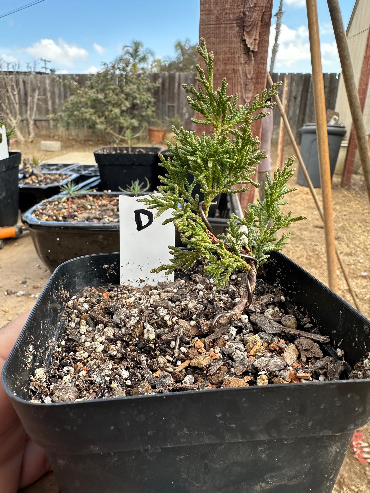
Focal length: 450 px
Would the bamboo stake near (x=310, y=186) go between two walls 0.09 feet apart?
Options: No | Yes
=> Yes
How far away from the viewer does the bamboo stake near (x=310, y=186) sit?
Options: 6 feet | 4 feet | 2 feet | 3 feet
=> 6 feet
